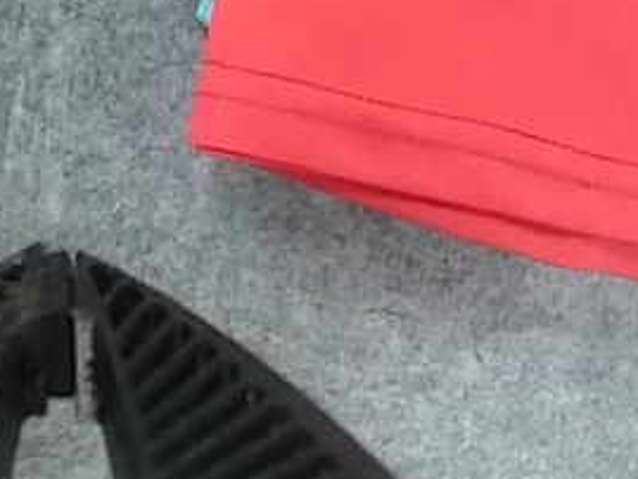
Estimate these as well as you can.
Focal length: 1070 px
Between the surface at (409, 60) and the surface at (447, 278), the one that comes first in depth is the surface at (409, 60).
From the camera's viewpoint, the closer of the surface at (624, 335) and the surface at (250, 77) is the surface at (250, 77).
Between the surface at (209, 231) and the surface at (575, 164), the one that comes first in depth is the surface at (575, 164).
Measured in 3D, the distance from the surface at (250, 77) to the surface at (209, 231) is 7 centimeters.
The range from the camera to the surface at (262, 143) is 23 centimeters.
